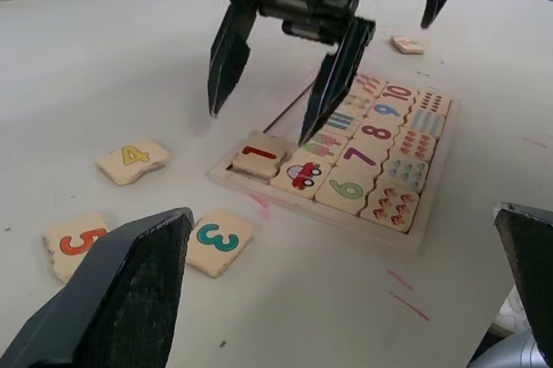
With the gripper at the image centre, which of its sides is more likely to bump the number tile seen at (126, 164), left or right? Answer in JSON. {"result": "left"}
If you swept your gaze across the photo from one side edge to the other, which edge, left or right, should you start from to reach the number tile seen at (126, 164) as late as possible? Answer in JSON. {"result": "right"}
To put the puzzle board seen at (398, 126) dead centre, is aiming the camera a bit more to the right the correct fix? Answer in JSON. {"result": "yes"}
